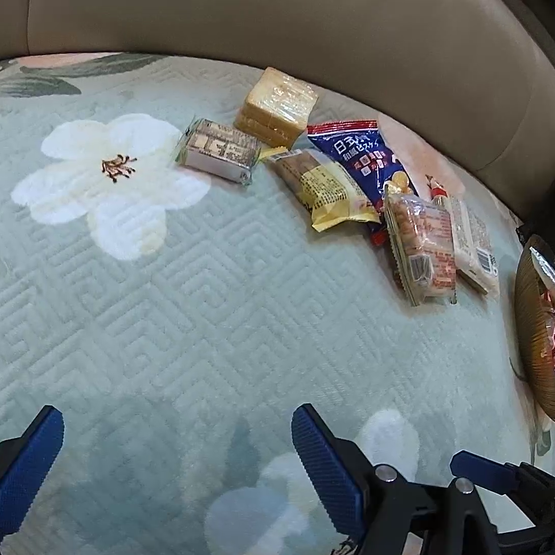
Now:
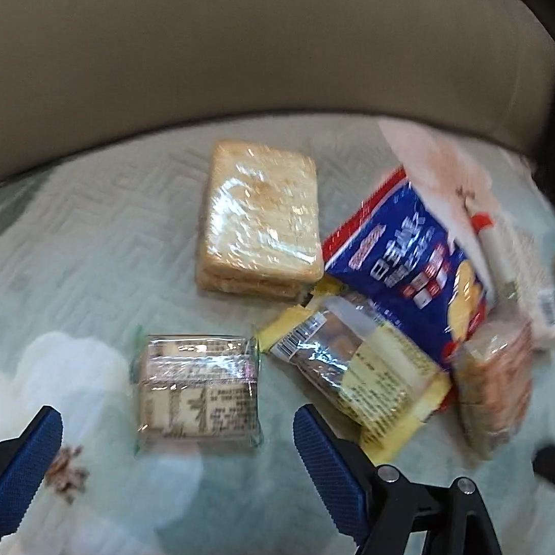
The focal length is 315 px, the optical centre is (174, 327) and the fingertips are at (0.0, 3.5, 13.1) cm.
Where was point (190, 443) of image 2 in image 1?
[206, 175]
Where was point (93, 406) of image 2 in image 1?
[154, 145]
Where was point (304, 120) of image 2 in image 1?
[327, 90]
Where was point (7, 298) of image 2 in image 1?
[116, 96]
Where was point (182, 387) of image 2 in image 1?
[216, 139]
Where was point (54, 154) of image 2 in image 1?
[170, 49]
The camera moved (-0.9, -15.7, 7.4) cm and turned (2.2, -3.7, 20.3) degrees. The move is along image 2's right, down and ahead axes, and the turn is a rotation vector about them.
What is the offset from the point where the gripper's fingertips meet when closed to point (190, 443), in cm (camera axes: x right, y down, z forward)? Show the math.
In image 1: (206, 175)
Lens distortion: too large to triangulate
Depth ≈ 13.6 cm
Right of the camera ≈ 0.7 cm
Down from the camera ≈ 5.3 cm
From the fingertips = (right, down, depth) − fingertips = (0.7, 5.3, 13.6) − (0.0, 3.5, 13.1) = (0.7, 1.8, 0.5) cm
Would the fingertips close on that exact spot? no
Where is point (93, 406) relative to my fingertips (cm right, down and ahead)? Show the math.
In image 1: (154, 145)
Lens distortion: too large to triangulate
Depth ≈ 14.4 cm
Right of the camera ≈ -3.9 cm
Down from the camera ≈ 3.8 cm
From the fingertips = (right, down, depth) − fingertips = (-3.9, 3.8, 14.4) − (0.0, 3.5, 13.1) = (-3.9, 0.3, 1.3) cm
Would the fingertips close on that exact spot? maybe
